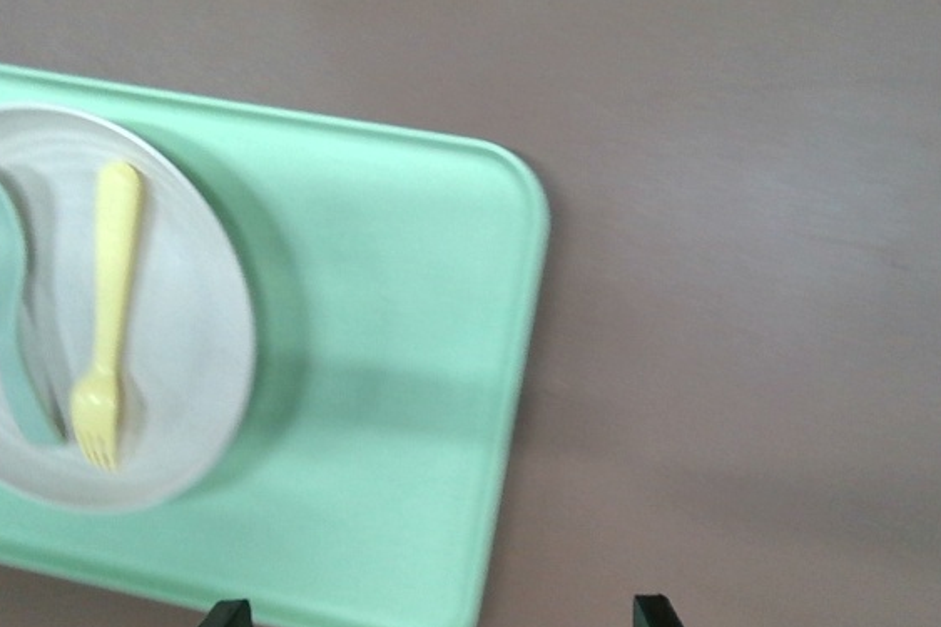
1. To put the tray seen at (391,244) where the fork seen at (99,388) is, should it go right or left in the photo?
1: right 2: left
2
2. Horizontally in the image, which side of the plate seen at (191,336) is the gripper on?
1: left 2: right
2
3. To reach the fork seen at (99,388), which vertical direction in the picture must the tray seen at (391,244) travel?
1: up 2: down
2
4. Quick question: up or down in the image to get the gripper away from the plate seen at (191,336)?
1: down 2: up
1
